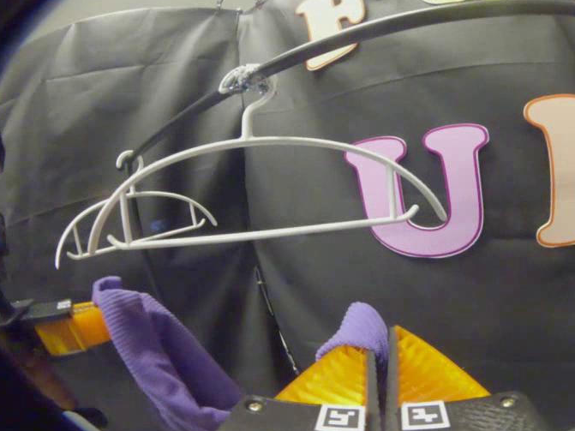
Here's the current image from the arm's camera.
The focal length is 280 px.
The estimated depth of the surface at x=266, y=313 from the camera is 794 mm.
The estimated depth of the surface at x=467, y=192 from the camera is 407 mm.
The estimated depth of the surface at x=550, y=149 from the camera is 269 mm.
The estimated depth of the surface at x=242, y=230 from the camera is 770 mm.
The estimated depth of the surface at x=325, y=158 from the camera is 609 mm.
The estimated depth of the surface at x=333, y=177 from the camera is 600 mm.
